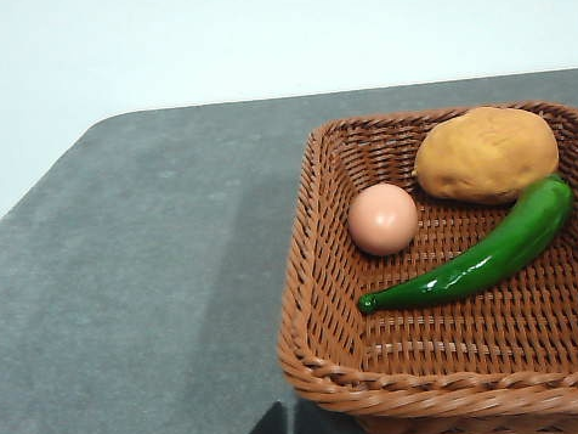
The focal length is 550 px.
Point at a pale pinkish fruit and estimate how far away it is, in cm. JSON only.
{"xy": [381, 220], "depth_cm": 33.0}
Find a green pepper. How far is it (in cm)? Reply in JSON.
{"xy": [475, 258], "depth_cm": 30.4}
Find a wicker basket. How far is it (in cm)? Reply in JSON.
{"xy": [475, 388], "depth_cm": 19.7}
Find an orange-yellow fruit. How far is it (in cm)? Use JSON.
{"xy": [487, 155], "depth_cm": 35.6}
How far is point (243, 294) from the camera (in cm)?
36.1
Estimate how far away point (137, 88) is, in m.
0.71
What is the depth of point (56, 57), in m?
0.69
